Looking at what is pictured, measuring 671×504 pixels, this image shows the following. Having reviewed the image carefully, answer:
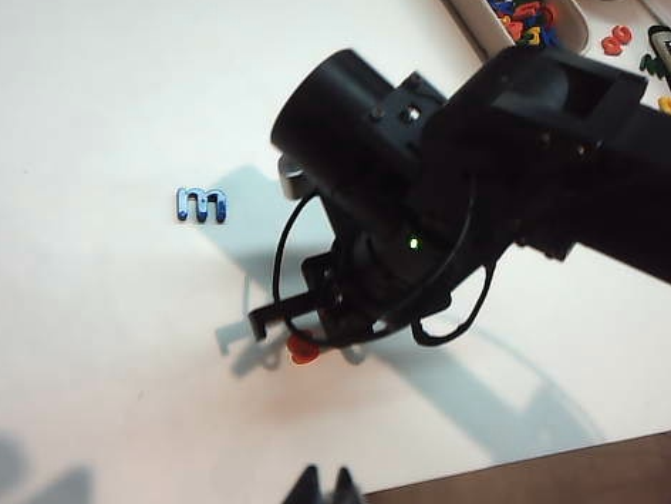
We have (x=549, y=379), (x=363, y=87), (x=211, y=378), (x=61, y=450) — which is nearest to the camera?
(x=363, y=87)

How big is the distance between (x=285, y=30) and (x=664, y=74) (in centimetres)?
45.6

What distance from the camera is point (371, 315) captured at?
1.249 feet

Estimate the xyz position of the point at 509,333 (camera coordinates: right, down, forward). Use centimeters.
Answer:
(14.4, 6.8, 52.8)

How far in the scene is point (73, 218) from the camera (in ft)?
1.473

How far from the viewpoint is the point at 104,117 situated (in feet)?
1.579

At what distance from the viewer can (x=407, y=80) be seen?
293 mm

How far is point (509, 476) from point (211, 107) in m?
1.061

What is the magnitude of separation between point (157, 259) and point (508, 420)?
0.949 ft

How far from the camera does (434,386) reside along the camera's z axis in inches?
19.29

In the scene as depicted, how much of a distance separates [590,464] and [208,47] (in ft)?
4.000

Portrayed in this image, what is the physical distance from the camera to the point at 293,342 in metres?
0.446

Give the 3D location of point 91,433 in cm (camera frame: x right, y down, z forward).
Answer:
(-14.6, 10.9, 40.8)

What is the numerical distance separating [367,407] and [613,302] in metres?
0.264

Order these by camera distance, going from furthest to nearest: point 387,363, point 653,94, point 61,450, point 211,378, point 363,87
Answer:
point 653,94, point 387,363, point 211,378, point 61,450, point 363,87

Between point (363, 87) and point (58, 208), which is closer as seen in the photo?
point (363, 87)

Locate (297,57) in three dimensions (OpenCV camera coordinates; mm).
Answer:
(-32, -168, 558)

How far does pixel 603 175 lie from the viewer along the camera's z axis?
0.215m

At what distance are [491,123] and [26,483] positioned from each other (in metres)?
0.333

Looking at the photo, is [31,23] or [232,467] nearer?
[232,467]

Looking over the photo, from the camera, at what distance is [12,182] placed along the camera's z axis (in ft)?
1.459

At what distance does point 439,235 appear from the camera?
26.7cm
